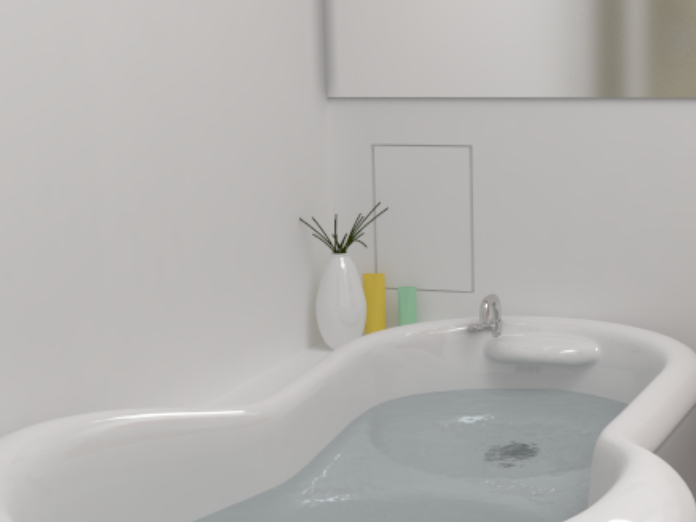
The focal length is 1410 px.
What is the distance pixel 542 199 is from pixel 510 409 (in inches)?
20.0

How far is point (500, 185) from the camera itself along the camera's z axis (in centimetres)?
311

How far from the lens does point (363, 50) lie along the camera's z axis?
317 cm

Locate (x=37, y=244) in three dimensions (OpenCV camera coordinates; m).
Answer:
(-0.48, -0.03, 2.22)

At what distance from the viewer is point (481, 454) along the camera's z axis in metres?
2.56

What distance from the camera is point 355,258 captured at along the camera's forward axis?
3.27 metres

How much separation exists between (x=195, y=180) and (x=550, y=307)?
2.94 feet

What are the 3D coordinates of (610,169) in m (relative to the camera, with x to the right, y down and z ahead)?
(0.57, -0.20, 3.01)

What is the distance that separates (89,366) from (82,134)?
0.38 metres

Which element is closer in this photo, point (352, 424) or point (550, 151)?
point (352, 424)

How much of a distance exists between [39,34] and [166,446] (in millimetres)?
665

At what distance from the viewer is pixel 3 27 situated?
211 centimetres

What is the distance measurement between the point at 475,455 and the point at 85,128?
0.90 metres

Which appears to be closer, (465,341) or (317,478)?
(317,478)

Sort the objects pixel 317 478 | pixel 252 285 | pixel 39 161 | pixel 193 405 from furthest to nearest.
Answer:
pixel 252 285 → pixel 193 405 → pixel 317 478 → pixel 39 161

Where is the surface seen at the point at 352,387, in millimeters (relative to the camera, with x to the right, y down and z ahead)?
(11, 248, 2782)

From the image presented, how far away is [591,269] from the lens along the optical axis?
3.06m

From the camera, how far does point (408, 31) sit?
10.2 feet

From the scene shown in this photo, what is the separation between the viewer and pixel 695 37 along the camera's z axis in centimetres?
289

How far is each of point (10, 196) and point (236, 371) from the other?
0.83m

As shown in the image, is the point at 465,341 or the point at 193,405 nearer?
the point at 193,405

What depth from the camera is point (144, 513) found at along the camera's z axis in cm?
219

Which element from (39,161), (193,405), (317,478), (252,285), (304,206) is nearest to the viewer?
(39,161)
